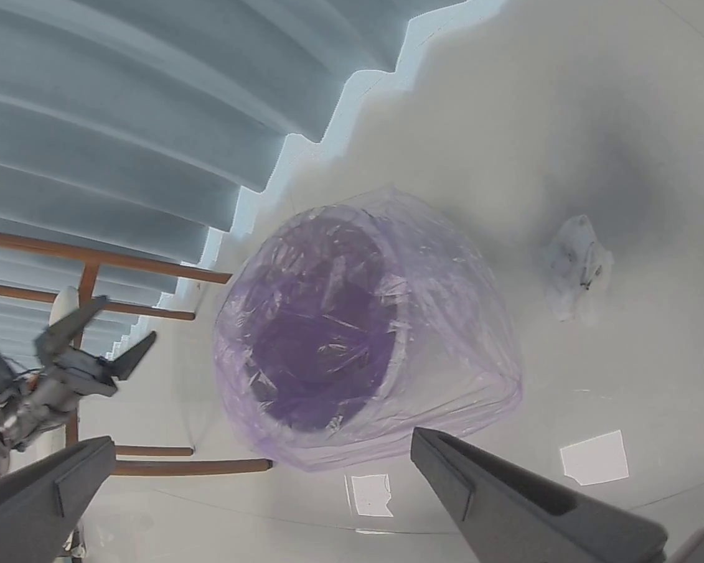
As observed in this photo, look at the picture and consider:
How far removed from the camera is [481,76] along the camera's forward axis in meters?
0.479

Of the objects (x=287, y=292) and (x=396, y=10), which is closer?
(x=287, y=292)

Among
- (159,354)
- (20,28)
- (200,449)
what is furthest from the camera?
(159,354)

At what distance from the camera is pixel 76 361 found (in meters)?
0.267

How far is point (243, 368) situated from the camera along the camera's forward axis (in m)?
0.357

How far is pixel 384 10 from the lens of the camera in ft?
1.693

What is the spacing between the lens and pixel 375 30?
52.8cm

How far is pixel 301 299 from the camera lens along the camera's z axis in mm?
376

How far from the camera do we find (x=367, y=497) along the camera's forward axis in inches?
18.42

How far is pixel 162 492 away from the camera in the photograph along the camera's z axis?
2.969 feet

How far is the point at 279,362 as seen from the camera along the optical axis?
1.198 feet

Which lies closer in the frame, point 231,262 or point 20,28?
point 20,28

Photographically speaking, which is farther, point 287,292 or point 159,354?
point 159,354

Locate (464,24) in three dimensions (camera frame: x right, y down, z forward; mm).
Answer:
(230, -459, 501)

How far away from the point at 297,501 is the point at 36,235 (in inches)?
37.32

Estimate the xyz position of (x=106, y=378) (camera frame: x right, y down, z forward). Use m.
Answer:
(-0.274, 0.114, 0.287)

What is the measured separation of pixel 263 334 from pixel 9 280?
982 mm

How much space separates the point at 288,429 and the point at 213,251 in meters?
0.769

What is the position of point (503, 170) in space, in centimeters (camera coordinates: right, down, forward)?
(22.5, -15.7, 45.2)

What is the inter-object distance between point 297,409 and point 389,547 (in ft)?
1.062

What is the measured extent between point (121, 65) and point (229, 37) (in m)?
0.219

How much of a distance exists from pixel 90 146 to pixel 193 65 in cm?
31.9

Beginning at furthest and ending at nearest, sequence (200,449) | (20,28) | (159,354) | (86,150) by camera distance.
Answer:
(159,354), (200,449), (86,150), (20,28)
